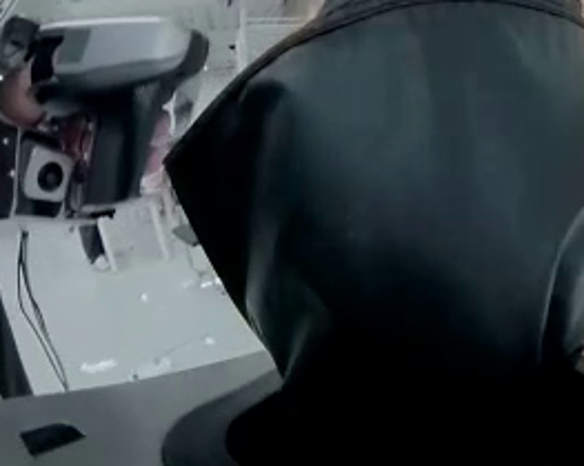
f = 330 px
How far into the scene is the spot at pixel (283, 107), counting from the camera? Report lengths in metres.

That's 0.069 m.

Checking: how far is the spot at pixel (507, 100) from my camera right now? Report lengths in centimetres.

Its depth is about 5.3 cm.

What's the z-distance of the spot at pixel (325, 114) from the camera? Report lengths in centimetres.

Its depth is about 6.4 cm.

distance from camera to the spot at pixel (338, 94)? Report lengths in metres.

I'd estimate 0.063 m.

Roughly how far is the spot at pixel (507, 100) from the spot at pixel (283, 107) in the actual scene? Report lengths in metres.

Best guess: 0.047 m.

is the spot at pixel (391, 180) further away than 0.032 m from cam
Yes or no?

yes

